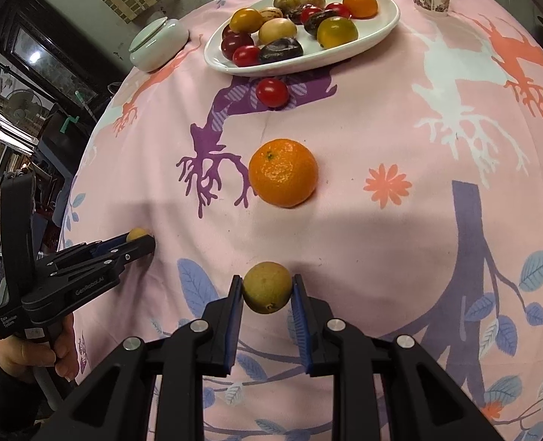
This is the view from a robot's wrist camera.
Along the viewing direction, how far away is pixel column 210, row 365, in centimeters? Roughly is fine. 6cm
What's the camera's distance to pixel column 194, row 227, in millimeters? 198mm
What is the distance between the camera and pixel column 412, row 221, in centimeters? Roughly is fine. 13cm
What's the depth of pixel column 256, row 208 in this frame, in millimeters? 178mm
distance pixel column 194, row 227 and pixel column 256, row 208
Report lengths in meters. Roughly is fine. 0.06m
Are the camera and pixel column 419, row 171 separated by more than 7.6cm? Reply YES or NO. YES
